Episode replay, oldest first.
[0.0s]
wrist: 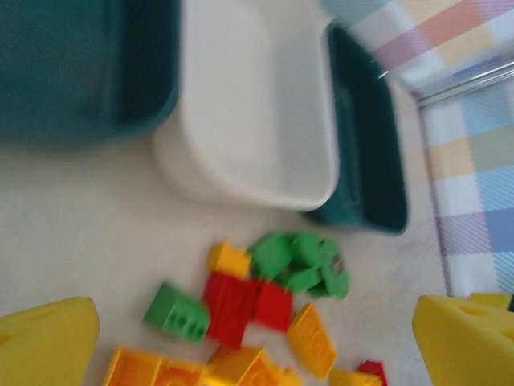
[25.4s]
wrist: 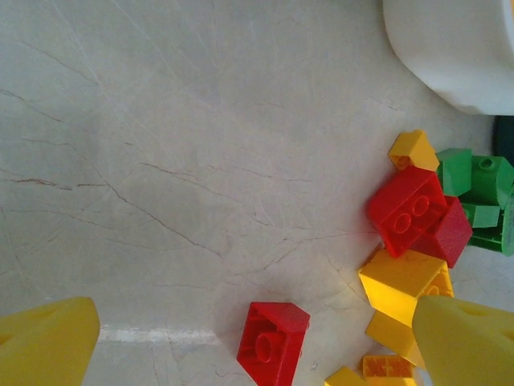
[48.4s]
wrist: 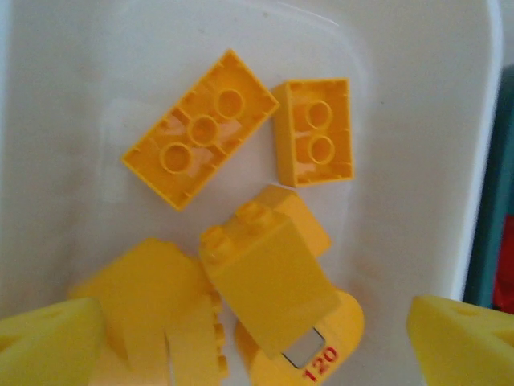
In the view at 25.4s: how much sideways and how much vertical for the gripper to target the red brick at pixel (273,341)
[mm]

right: 9 mm and down: 53 mm

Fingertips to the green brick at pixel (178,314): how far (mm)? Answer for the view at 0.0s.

117 mm

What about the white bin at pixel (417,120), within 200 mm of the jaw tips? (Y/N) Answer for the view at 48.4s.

Y

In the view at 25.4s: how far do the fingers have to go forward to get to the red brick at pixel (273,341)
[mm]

33 mm

